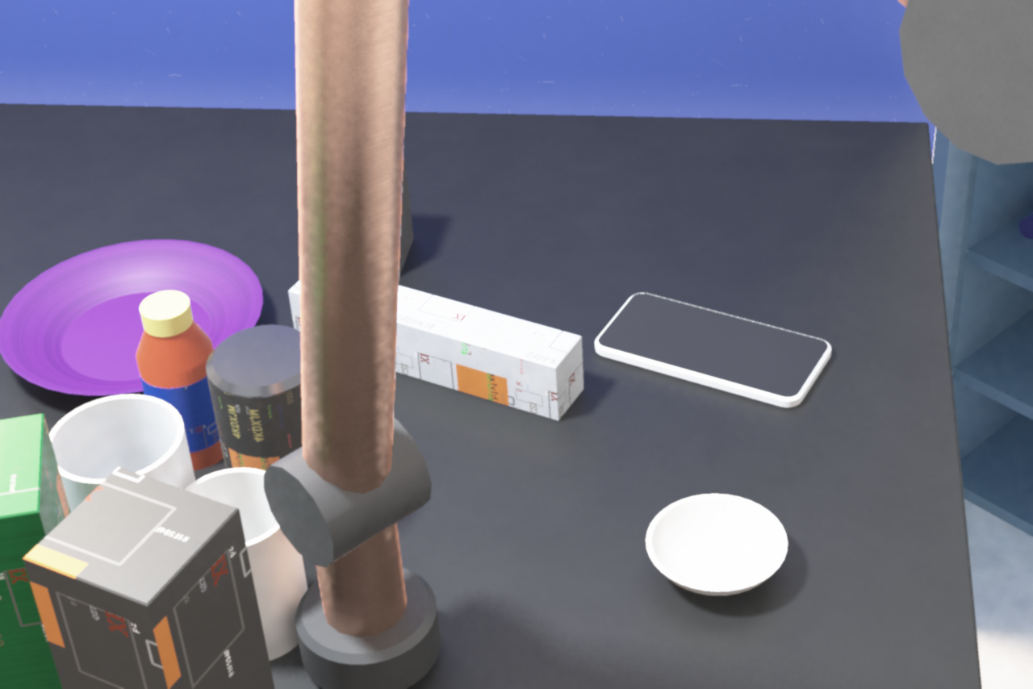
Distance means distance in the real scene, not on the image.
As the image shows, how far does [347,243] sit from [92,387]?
1.516 feet

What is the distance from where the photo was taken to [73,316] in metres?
1.261

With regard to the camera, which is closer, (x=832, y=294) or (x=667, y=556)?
(x=667, y=556)

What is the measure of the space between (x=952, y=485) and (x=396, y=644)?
360mm

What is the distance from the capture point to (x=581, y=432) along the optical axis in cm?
113.7

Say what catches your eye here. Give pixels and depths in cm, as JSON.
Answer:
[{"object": "bowl", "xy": [717, 544], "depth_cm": 104.3}, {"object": "phone", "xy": [714, 349], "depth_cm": 118.5}]

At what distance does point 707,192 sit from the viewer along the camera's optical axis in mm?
1355

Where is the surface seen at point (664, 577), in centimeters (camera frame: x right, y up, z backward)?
(8.6, -13.5, -102.9)

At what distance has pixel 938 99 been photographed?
501mm

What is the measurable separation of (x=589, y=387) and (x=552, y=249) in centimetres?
16.5

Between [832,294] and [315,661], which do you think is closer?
[315,661]

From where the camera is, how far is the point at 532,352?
1134 mm

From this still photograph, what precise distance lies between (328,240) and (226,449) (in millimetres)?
294

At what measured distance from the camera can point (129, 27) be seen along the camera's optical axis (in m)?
1.515

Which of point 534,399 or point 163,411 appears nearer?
point 163,411

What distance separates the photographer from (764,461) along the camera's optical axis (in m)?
1.105

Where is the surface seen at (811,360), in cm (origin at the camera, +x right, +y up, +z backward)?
(19.4, -1.0, -117.0)

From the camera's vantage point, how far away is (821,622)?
99.4 cm
